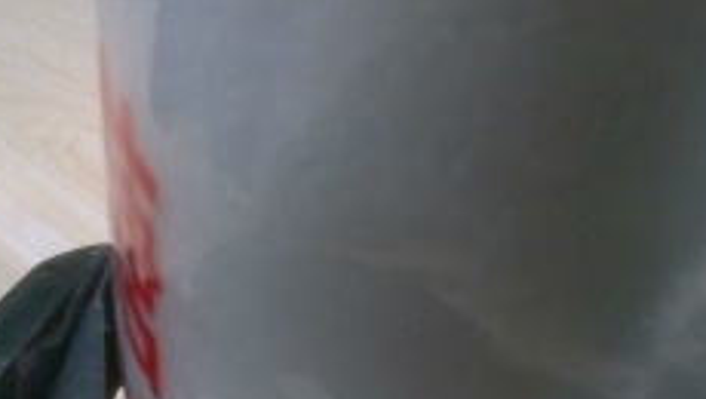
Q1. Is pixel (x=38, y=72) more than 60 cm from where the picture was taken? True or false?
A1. false

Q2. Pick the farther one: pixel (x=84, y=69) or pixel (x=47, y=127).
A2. pixel (x=84, y=69)

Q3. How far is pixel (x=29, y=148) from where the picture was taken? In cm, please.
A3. 28.1 cm

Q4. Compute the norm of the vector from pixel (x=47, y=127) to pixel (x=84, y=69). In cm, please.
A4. 7.2 cm

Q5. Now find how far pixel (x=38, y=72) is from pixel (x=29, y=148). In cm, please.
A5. 9.1 cm

